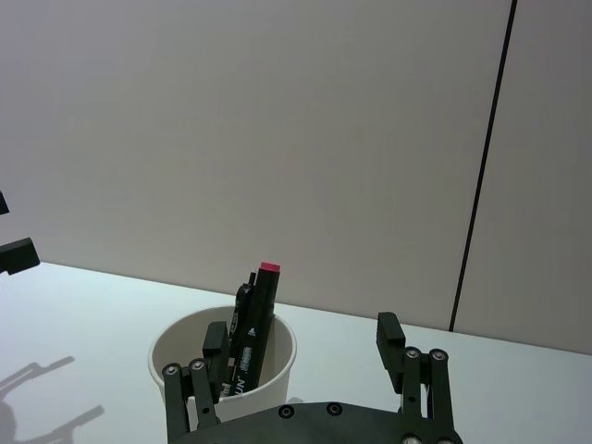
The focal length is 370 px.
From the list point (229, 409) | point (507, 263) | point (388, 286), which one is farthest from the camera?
point (388, 286)

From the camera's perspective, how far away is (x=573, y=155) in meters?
0.323

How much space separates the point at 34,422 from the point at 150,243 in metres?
0.244

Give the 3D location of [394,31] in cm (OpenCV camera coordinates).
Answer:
(9.2, -17.4, 32.9)

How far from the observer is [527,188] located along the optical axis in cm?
34.3

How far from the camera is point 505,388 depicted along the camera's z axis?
0.341 meters

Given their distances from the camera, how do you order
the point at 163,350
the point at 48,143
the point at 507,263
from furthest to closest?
the point at 48,143 → the point at 507,263 → the point at 163,350

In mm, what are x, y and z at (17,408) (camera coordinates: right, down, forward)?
(-247, 167, 324)

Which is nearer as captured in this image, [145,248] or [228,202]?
[228,202]

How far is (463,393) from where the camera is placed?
1.110 ft

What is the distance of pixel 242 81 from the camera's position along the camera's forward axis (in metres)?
0.388

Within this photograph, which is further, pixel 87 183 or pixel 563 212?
pixel 87 183

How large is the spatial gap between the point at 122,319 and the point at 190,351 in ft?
0.768

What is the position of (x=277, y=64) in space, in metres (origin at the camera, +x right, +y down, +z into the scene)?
(-0.016, -0.161, 0.371)

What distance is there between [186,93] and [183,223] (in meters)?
0.163

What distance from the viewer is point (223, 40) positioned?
37.9cm

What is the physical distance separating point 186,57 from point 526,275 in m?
0.429

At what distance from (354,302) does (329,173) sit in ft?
0.529

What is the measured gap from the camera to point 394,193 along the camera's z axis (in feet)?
1.255

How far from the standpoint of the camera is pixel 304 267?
447mm

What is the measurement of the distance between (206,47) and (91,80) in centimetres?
16.7

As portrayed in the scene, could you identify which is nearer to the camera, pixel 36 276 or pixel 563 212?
pixel 563 212

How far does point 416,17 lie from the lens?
12.61 inches
